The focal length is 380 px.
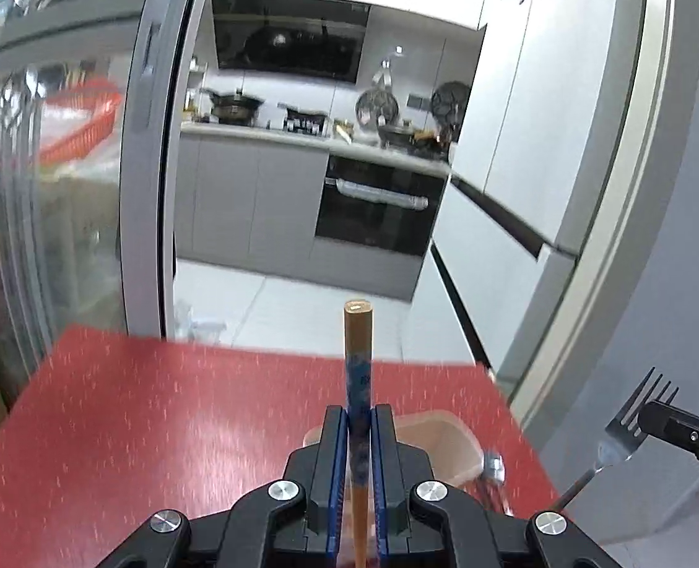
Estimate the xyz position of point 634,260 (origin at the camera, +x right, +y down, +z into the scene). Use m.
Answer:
(0.390, -0.042, 0.418)

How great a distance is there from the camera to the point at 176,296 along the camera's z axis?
5.635ft

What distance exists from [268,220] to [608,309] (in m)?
1.733

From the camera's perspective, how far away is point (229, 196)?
75.05 inches

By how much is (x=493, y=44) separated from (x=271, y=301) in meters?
1.482

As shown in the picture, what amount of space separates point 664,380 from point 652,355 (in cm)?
8.8

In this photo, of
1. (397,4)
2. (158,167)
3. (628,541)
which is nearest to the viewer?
(158,167)

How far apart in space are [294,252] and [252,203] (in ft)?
1.117

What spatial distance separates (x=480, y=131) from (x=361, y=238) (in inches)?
38.83

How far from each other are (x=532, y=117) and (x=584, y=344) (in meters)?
0.510

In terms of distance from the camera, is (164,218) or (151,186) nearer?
(151,186)

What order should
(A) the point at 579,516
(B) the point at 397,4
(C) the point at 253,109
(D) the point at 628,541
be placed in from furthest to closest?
(C) the point at 253,109, (B) the point at 397,4, (D) the point at 628,541, (A) the point at 579,516

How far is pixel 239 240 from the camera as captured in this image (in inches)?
79.01

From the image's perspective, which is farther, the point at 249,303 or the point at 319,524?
the point at 249,303

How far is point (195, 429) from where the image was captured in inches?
16.53

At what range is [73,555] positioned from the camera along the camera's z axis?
0.726ft

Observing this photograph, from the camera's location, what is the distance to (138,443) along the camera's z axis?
37.5 centimetres

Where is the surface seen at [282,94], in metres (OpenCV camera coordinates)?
(-0.415, -1.170, 2.120)

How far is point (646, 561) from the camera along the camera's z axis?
0.687 metres

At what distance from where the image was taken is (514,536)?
0.196 ft

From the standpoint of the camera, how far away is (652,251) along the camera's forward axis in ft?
1.350

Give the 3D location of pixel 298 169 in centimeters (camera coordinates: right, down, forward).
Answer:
(-25.5, -57.3, 183.4)

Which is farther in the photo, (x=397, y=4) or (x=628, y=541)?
(x=397, y=4)
